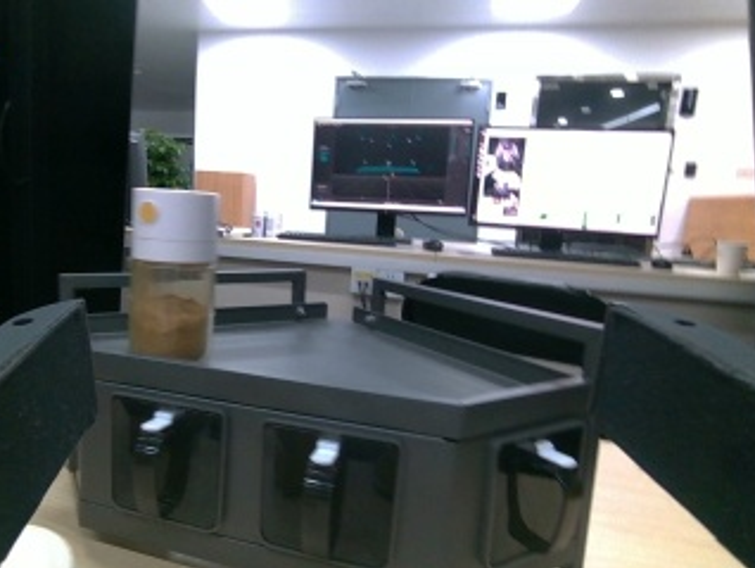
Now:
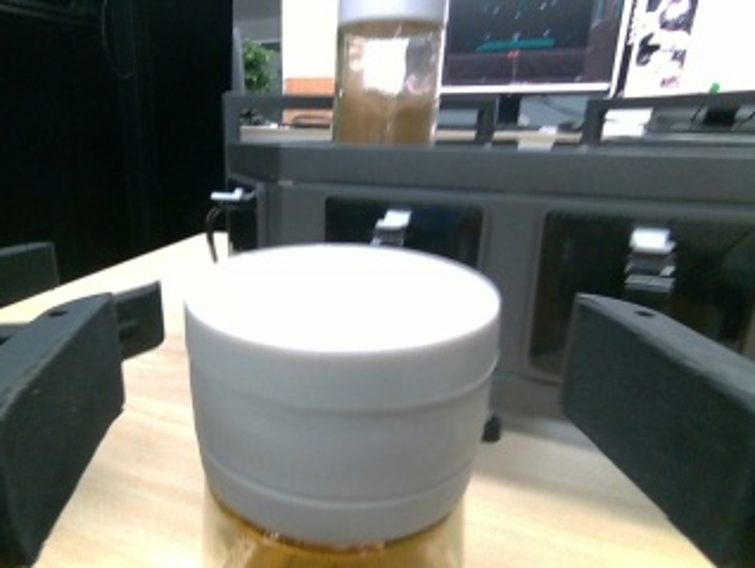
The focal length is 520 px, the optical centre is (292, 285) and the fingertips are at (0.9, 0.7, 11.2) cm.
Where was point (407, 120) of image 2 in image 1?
[183, 333]
